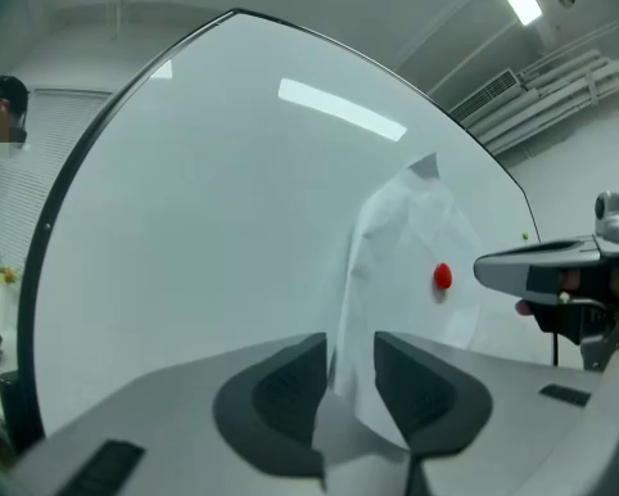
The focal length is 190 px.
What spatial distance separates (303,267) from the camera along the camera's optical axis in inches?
5.48

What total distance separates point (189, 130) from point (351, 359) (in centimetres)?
21.9

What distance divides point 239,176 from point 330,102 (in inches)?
6.26

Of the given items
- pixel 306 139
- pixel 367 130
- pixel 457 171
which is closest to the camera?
pixel 306 139

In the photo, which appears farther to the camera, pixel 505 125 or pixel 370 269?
pixel 505 125

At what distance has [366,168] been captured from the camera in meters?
0.189

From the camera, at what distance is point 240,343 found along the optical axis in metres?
0.113

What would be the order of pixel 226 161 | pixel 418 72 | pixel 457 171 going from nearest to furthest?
pixel 226 161, pixel 457 171, pixel 418 72

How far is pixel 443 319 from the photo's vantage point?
0.166m

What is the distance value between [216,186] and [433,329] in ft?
0.742

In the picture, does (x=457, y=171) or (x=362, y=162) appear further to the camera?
(x=457, y=171)

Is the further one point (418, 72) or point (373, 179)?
point (418, 72)

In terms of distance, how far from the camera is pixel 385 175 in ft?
0.645

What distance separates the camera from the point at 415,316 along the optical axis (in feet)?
0.507

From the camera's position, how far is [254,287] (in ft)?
0.412

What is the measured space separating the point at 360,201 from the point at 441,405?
0.162 metres

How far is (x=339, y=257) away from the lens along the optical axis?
150 mm

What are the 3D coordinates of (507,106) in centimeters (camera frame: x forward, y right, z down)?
(92.3, 172.6, -131.7)

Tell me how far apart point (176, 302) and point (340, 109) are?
0.253 m

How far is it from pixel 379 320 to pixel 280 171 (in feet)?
0.476

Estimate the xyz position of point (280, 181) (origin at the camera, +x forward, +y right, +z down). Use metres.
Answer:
(0.153, -0.024, -0.053)

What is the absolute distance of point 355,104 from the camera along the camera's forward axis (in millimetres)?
220

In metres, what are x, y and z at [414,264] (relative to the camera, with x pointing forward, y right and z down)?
(0.172, 0.102, 0.017)
